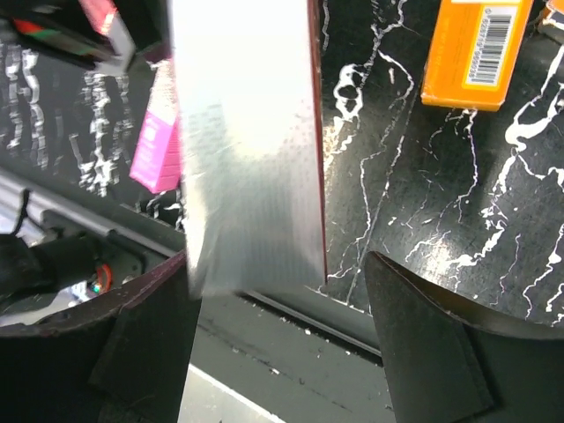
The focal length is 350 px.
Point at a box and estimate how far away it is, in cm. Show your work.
Position in the image: (478, 34)
Edge pixels: (431, 41), (515, 60)
Apparent size = sqrt((515 - 431)^2 + (60 - 41)^2) = 86 px
True size ≈ 4.9 cm
Distance = focal length * true size / apparent size = 350 * 4.9 / 86 = 19.9 cm
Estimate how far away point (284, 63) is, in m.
0.093
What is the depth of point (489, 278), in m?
0.263
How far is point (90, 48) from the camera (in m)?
0.136
